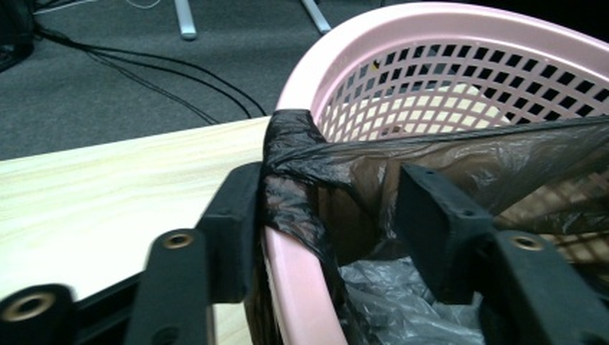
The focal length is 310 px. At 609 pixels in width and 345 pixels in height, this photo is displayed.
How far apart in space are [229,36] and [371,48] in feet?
5.273

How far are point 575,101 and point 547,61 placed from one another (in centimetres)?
4.1

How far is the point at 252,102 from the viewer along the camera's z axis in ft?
4.440

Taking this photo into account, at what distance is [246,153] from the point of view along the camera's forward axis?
1.358 ft

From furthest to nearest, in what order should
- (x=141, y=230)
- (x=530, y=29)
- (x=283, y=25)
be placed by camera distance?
(x=283, y=25), (x=141, y=230), (x=530, y=29)

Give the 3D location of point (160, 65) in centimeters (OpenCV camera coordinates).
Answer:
(-63.8, -47.4, 136.9)

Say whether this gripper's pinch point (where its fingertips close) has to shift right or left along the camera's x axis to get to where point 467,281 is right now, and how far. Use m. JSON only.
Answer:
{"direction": "right", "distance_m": 0.029}

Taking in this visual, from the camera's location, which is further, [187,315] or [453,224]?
[453,224]

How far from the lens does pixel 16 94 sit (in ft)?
3.719

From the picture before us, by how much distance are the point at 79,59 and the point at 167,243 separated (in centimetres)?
160.2

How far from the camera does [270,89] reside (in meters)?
1.427

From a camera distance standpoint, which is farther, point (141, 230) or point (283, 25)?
point (283, 25)

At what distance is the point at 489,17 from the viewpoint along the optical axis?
18.5cm

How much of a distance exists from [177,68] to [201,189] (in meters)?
1.205

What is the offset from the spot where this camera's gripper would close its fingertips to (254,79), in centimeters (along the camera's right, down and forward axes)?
(-24.0, -43.8, 133.2)

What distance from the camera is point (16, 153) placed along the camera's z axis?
39.82 inches

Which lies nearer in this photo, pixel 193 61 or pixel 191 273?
pixel 191 273

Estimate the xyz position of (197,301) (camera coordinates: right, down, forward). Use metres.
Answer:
(-0.018, 0.022, 0.052)

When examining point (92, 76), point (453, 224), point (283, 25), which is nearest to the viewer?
point (453, 224)

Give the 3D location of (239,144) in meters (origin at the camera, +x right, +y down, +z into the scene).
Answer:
(-0.088, -0.038, 0.420)

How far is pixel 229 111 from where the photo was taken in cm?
130.2

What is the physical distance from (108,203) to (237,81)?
3.834 feet

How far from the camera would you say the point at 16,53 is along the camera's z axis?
3.958ft

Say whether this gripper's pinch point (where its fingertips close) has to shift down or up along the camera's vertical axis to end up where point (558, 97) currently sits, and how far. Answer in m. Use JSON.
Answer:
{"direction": "up", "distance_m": 0.058}

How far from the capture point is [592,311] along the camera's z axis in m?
0.049

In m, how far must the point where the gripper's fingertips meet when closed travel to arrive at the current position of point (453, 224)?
0.050

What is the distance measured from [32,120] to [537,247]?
1.450 meters
